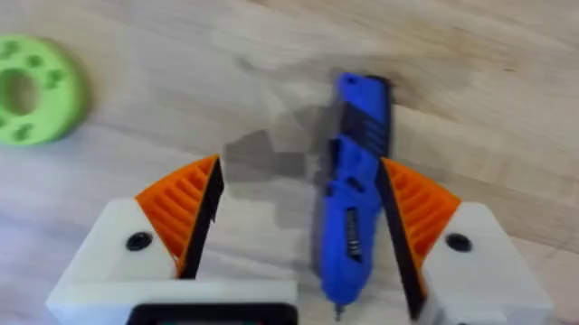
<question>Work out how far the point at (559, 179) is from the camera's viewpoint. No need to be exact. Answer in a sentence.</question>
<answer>In camera coordinates, the point at (559, 179) has a depth of 33 cm.</answer>
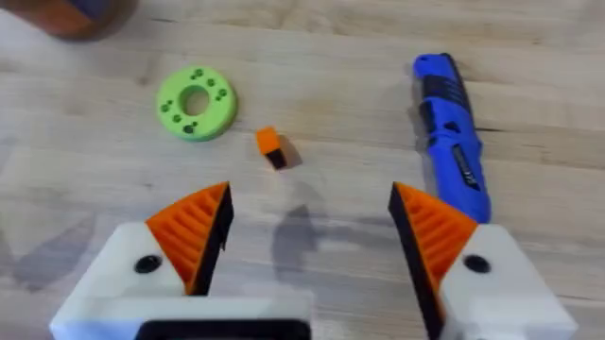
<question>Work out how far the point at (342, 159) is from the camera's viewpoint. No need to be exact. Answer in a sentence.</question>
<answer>In camera coordinates, the point at (342, 159) has a depth of 40 cm.</answer>
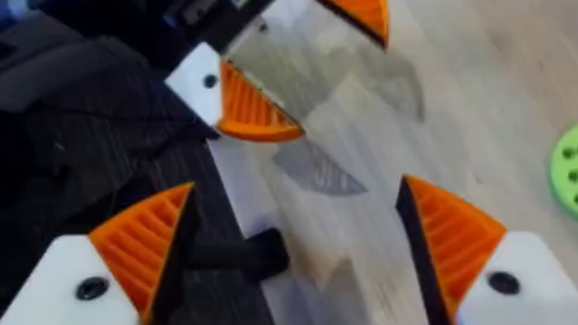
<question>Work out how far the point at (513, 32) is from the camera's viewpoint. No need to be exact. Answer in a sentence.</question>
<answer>In camera coordinates, the point at (513, 32) has a depth of 42 cm.</answer>
